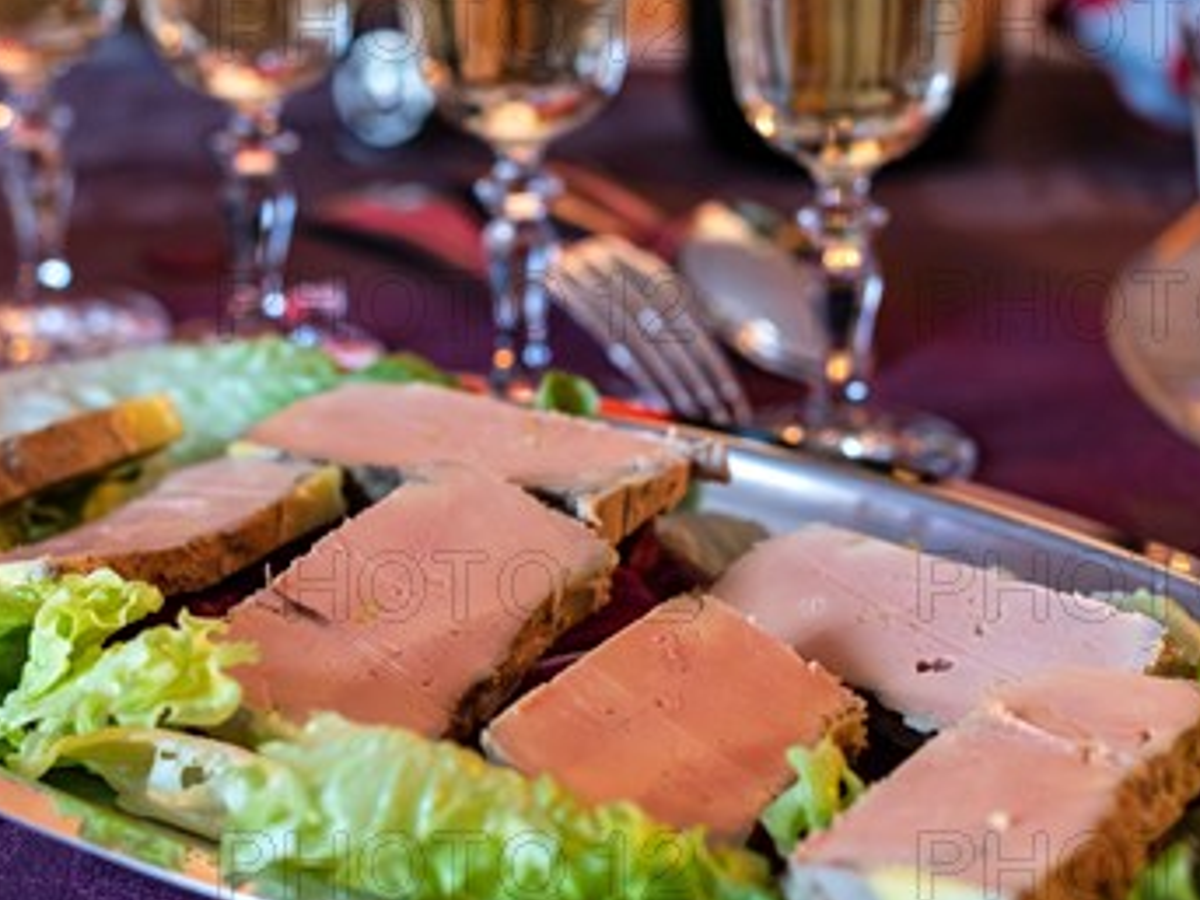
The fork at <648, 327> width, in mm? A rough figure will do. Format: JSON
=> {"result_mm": 28}
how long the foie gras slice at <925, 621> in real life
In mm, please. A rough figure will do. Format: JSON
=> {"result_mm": 92}
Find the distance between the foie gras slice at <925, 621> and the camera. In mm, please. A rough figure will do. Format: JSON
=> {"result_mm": 821}
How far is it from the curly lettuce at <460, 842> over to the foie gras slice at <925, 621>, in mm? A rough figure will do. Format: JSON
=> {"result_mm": 133}
